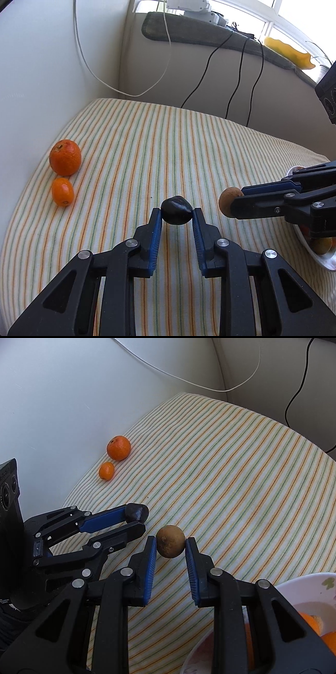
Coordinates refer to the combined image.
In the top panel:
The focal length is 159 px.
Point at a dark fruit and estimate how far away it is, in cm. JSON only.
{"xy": [176, 210], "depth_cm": 11.7}
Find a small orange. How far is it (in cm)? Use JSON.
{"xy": [63, 191], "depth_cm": 11.6}
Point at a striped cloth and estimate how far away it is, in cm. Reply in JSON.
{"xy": [154, 145], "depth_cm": 20.2}
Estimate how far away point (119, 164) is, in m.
0.17
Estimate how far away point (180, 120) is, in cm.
25.2
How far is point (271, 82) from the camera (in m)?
0.34
